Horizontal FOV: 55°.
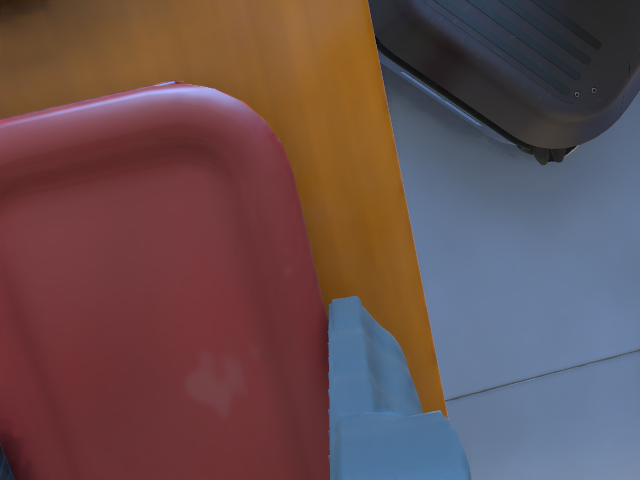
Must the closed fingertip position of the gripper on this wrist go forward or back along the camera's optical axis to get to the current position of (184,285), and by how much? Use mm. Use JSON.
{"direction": "back", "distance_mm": 21}

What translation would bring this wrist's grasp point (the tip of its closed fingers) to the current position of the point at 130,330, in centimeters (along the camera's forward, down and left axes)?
(-2.0, -1.0, 5.8)

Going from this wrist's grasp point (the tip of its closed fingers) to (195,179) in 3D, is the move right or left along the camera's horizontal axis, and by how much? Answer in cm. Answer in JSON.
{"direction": "left", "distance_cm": 3.8}

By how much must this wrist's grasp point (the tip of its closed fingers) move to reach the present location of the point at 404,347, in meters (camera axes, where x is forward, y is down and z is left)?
(0.044, 0.006, -0.027)

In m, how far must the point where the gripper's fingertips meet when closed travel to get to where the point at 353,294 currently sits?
0.04

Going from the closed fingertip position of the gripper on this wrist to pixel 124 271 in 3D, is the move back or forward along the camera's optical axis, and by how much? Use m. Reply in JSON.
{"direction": "back", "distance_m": 0.024}

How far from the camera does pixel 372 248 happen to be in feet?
0.74

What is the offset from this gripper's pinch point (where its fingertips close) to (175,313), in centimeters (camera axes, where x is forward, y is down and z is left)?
(-1.9, -1.5, 4.6)

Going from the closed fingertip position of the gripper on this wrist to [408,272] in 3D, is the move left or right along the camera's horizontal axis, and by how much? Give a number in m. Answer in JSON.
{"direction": "right", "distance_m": 0.028}

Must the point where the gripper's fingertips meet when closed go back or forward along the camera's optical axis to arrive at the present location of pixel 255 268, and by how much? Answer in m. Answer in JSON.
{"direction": "back", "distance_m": 0.020}

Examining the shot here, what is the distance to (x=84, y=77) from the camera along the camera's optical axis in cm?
20.0

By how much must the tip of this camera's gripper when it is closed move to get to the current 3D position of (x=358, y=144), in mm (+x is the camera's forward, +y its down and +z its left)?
(24, -69, -8)

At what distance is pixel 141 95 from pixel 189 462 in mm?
106

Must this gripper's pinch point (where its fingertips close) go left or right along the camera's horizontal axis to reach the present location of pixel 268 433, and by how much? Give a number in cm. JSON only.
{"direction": "left", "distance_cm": 2.1}

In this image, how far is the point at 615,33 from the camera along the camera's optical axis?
0.77 meters

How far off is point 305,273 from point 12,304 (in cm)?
7.9

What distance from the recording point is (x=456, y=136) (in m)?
0.98

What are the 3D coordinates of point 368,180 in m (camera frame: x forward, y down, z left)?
(0.218, -0.021, -0.017)

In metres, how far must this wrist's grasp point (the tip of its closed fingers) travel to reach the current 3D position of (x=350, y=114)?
0.08

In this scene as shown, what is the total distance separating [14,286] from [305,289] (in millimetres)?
78
